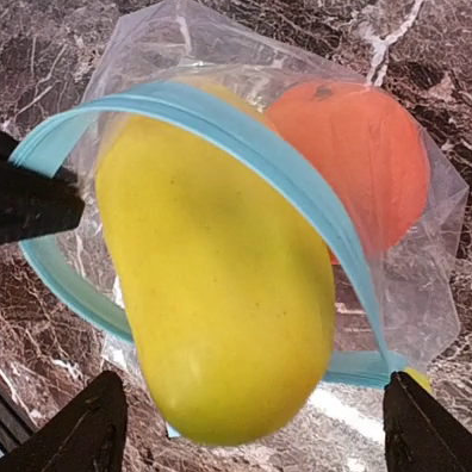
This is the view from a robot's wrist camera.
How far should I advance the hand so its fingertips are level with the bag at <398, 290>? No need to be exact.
The bag at <398, 290>: 0.09 m.
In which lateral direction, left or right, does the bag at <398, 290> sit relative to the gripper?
Right!
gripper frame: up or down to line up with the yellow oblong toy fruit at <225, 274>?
It's up in the gripper's frame.
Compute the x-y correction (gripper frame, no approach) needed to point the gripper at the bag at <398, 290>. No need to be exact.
Shift 0.07 m to the right and 0.04 m down.
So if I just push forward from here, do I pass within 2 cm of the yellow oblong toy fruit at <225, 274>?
No
